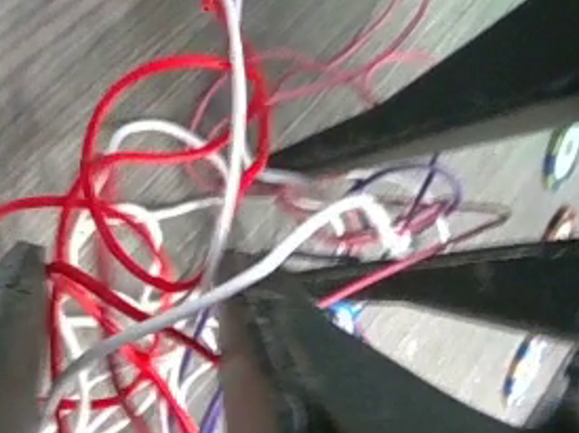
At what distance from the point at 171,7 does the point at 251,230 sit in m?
0.07

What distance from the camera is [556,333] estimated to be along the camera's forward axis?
6.60 inches

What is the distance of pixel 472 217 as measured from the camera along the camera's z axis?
364 mm

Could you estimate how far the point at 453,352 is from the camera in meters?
0.40

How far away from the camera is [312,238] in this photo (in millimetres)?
249

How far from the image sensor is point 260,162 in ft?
0.68

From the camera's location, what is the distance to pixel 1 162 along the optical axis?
157 mm

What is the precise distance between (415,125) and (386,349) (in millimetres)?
170

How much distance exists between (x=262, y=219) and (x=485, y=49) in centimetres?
8.3

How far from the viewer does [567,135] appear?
41.8cm

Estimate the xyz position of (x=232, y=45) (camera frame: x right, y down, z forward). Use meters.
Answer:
(-0.012, -0.037, 0.193)

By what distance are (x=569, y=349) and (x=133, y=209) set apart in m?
0.44

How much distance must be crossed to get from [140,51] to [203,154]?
1.27 inches

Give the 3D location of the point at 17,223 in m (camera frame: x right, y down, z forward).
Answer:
(-0.051, 0.001, 0.165)

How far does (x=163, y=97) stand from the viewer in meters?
0.19

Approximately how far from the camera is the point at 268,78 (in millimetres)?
218

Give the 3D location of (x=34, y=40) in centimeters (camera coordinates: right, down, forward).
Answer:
(-4.5, -3.1, 15.4)
